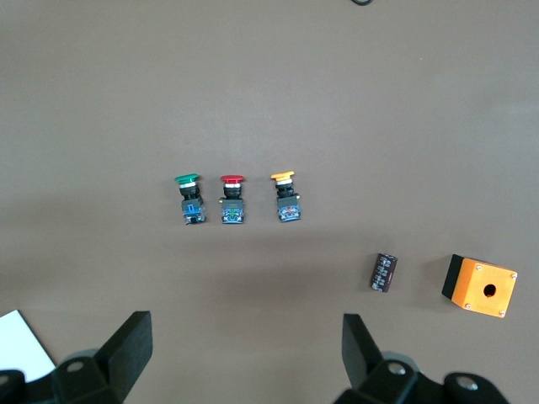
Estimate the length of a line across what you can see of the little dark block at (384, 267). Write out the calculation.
Real size ~ 6.3 cm
Edge pixels: (377, 291), (388, 255)
Size in pixels = sqrt((388 - 377)**2 + (291 - 255)**2) = 38 px
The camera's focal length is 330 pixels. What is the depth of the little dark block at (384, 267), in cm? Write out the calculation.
Distance from the camera = focal length * real size / size in pixels = 330 * 6.3 / 38 = 54.7 cm
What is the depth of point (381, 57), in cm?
54.1
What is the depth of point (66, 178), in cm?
54.9
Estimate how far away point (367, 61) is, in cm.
54.1
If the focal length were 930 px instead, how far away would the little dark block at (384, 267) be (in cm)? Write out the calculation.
Distance from the camera = focal length * real size / size in pixels = 930 * 6.3 / 38 = 154.2 cm
